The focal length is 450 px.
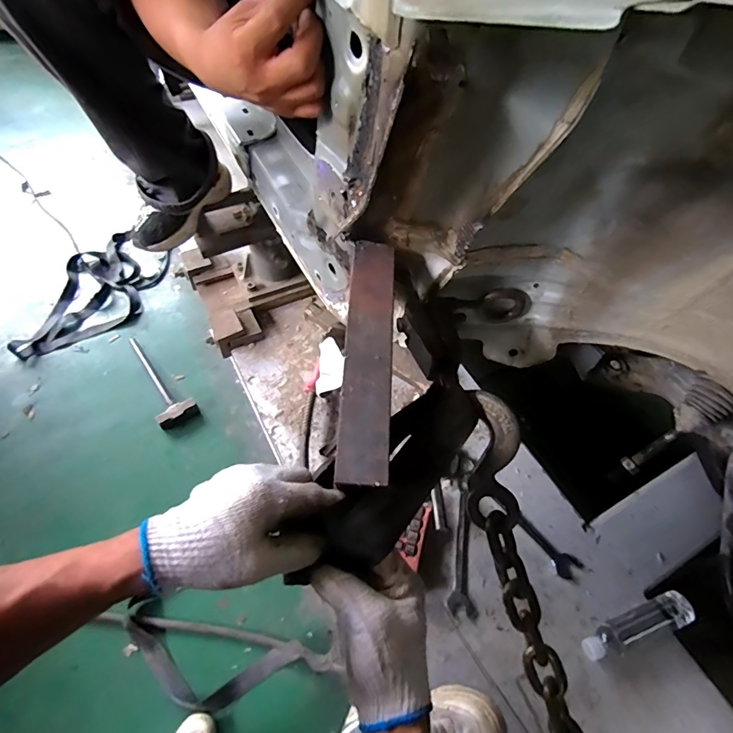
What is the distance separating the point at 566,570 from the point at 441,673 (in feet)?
0.972

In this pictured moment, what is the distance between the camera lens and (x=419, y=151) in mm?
395

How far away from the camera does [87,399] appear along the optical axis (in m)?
1.670

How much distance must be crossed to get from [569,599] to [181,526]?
2.549ft

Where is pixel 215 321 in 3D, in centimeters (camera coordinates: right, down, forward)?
(-38.3, -11.5, 113.0)

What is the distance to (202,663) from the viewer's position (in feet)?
3.845

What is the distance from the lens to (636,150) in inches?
16.00

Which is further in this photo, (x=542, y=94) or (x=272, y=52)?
(x=272, y=52)

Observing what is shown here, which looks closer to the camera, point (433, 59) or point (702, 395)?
point (433, 59)

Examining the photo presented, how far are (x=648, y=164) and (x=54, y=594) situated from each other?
1.971 ft

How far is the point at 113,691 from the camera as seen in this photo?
1.119m

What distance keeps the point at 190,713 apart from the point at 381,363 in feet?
3.831

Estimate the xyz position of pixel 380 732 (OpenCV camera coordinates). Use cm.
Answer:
(1.0, 26.2, 31.9)

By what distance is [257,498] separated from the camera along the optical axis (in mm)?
335

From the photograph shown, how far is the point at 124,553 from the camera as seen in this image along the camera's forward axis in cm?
31.6

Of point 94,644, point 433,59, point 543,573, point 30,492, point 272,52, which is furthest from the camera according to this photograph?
point 30,492

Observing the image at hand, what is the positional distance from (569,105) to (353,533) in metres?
0.377

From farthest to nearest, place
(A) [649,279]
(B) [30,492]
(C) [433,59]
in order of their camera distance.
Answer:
(B) [30,492] > (A) [649,279] > (C) [433,59]

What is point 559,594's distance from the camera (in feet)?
2.705

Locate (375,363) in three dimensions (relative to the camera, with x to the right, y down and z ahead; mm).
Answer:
(8, -3, 434)

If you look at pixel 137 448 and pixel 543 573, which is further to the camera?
pixel 137 448

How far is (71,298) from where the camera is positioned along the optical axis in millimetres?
1938

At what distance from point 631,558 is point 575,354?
45.5cm
